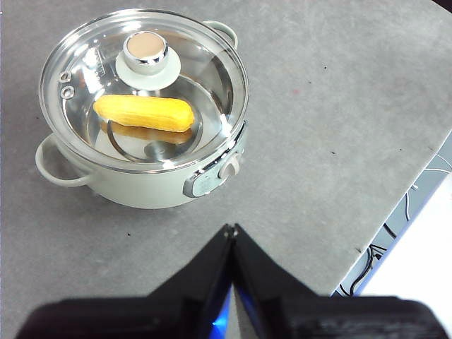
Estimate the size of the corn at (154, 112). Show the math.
Actual span ≈ 13.3 cm
Edge pixels: (93, 105), (193, 117)
Span in the image = sqrt((193 - 93)^2 + (117 - 105)^2) = 101 px
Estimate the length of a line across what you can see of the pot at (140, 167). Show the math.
Actual span ≈ 22.8 cm
Edge pixels: (40, 102), (244, 114)
Span in the image = sqrt((244 - 40)^2 + (114 - 102)^2) = 204 px
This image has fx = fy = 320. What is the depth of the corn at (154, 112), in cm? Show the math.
Depth = focal length * actual span / span in the image = 320 * 13.3 / 101 = 42.1 cm
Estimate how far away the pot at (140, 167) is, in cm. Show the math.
Depth = focal length * actual span / span in the image = 320 * 22.8 / 204 = 35.8 cm
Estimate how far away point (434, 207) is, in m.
0.528
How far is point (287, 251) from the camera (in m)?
0.461
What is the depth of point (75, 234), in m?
0.436
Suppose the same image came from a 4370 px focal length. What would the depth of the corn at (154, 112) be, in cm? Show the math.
Depth = focal length * actual span / span in the image = 4370 * 13.3 / 101 = 575.5 cm
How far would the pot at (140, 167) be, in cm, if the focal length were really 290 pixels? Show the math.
Depth = focal length * actual span / span in the image = 290 * 22.8 / 204 = 32.4 cm
